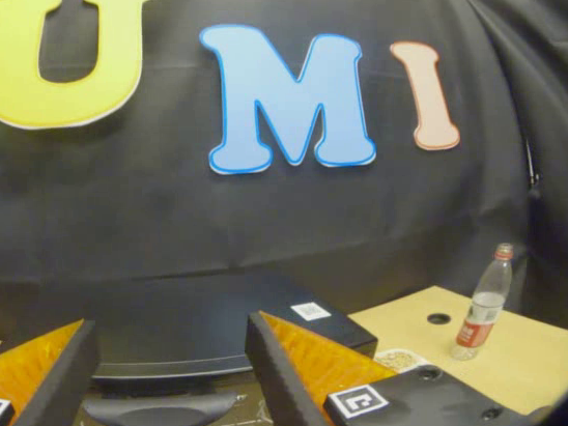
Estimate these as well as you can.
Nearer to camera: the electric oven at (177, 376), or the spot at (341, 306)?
That would be the electric oven at (177, 376).
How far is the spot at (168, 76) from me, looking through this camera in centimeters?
Looks like 50.5 cm.
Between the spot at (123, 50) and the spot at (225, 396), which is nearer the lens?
I'd say the spot at (225, 396).
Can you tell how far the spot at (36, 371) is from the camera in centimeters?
Roughly 8.4 cm from the viewpoint.
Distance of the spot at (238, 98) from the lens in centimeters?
Roughly 56.5 cm.
